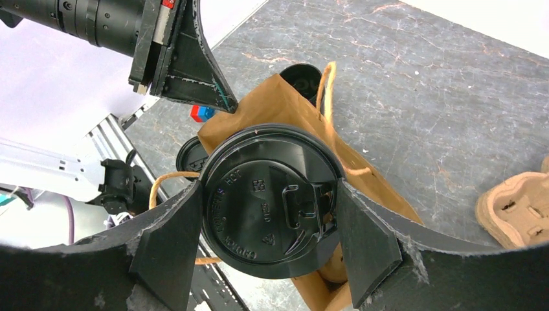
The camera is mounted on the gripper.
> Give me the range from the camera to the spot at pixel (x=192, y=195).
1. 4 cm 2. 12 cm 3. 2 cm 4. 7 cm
2
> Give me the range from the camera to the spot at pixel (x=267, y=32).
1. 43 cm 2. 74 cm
2
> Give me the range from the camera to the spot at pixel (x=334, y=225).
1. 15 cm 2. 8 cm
1
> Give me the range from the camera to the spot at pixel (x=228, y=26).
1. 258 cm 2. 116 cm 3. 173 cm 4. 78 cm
4
